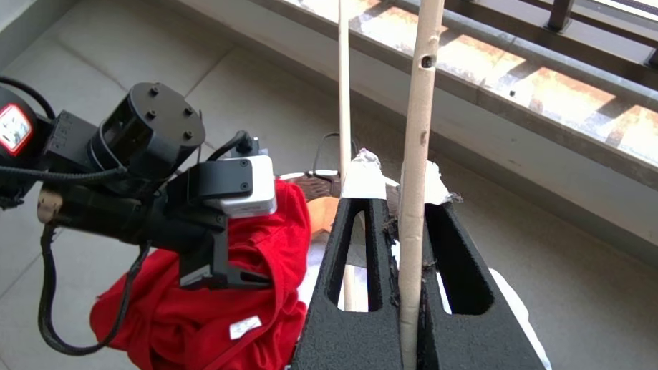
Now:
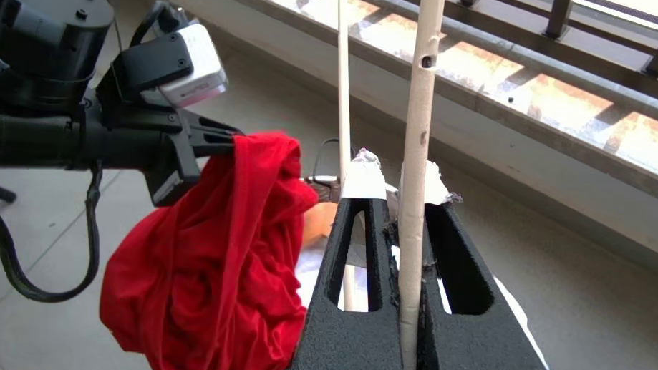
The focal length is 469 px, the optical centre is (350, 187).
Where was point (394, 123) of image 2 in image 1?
[395, 117]
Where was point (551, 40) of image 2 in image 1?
[553, 33]
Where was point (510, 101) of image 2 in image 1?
[511, 95]
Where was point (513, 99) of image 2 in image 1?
[514, 92]
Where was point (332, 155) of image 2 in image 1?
[333, 150]
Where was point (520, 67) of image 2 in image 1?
[521, 60]
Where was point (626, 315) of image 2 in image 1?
[627, 310]
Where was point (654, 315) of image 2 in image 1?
[655, 309]
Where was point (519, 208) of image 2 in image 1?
[520, 203]
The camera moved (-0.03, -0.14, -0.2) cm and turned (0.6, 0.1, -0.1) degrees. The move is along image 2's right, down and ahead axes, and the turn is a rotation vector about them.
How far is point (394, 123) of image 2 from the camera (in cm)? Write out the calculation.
In image 1: (395, 117)
Lens distortion: small
Without the rotation = (395, 117) rotated by (-0.6, -0.1, 0.1) degrees = (394, 122)
Shift in y = 122 − 123 = -1 px, too small to triangulate
Depth ≈ 90.5 cm
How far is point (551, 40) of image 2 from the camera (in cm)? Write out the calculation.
In image 1: (553, 33)
Lens distortion: small
Without the rotation = (553, 33) rotated by (-0.6, -0.1, 0.1) degrees = (552, 39)
Shift in x = 552 − 551 = 1 px, too small to triangulate
Depth ≈ 58.3 cm
